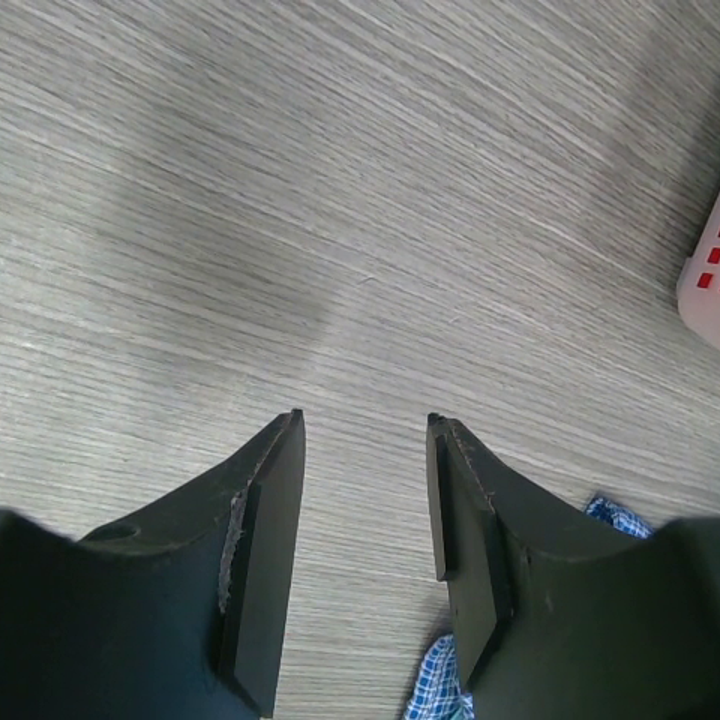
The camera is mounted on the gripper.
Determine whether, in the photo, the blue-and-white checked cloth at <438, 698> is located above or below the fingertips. below
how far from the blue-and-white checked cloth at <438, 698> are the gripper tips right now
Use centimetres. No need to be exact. ~18 centimetres
